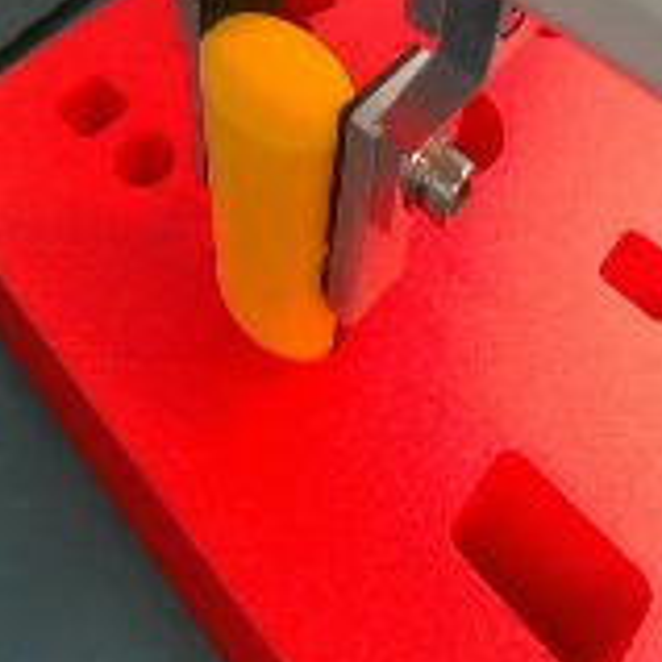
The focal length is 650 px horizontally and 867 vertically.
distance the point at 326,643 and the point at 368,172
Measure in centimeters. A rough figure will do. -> 7
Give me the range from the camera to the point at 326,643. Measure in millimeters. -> 129
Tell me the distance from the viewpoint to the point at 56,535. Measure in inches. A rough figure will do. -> 7
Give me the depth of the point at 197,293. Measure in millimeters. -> 166
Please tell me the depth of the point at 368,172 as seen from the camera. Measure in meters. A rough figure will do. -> 0.11
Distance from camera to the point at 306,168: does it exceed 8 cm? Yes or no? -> yes
